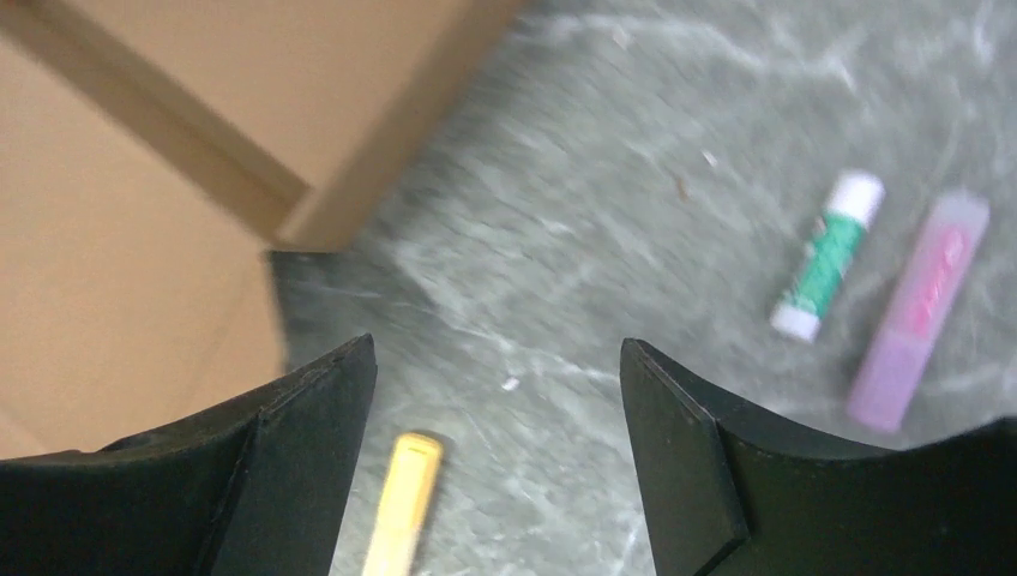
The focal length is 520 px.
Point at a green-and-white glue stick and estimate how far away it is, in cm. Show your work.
Position in the image: (853, 204)
Opposite edges: (788, 335), (868, 173)
Span in pixels = √((868 − 788)² + (335 − 173)²) = 181 px
True span ≈ 8.4 cm
Depth = focal length × true span / span in pixels = 520 × 8.4 / 181 = 24.1 cm
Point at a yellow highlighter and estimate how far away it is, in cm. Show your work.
Position in the image: (414, 465)
Opposite edges: (381, 502), (425, 514)
Span in pixels = √((425 − 381)² + (514 − 502)²) = 46 px
True span ≈ 2.3 cm
Depth = focal length × true span / span in pixels = 520 × 2.3 / 46 = 26.0 cm
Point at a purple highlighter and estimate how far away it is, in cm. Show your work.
Position in the image: (930, 282)
Opposite edges: (868, 425), (967, 195)
Span in pixels = √((967 − 868)² + (425 − 195)²) = 250 px
True span ≈ 11.9 cm
Depth = focal length × true span / span in pixels = 520 × 11.9 / 250 = 24.8 cm
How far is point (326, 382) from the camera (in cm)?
11.2
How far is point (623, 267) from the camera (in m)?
0.27
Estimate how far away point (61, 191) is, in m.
0.24
